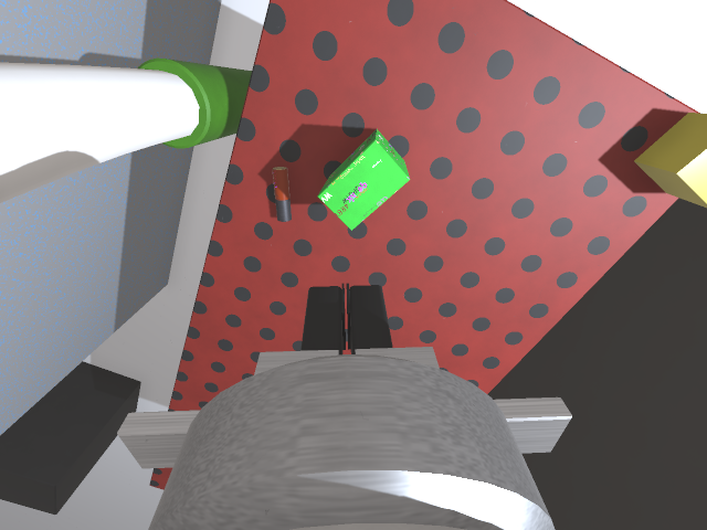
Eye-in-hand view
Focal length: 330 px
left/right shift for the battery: 7.4 cm to the left
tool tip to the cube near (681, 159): 39.1 cm
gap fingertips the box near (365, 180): 20.5 cm
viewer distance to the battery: 39.9 cm
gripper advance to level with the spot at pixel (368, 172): 20.3 cm
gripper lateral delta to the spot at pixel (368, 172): 2.4 cm to the right
